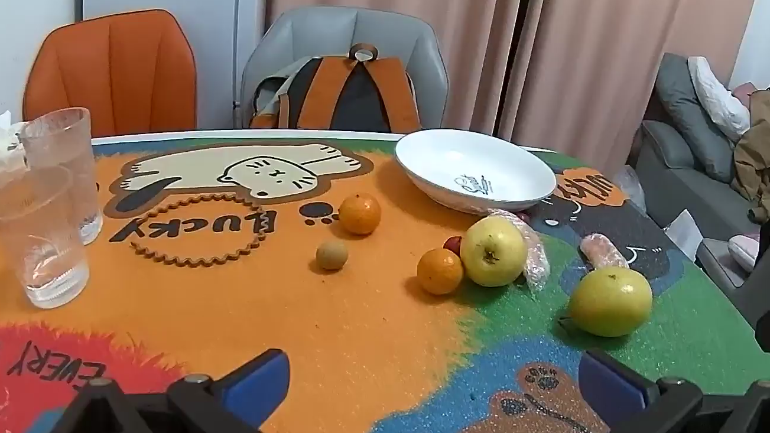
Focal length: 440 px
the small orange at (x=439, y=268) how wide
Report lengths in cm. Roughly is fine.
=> My estimate is 4 centimeters.
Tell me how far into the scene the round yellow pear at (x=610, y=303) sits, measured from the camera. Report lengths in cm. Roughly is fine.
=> That's 34 centimeters.
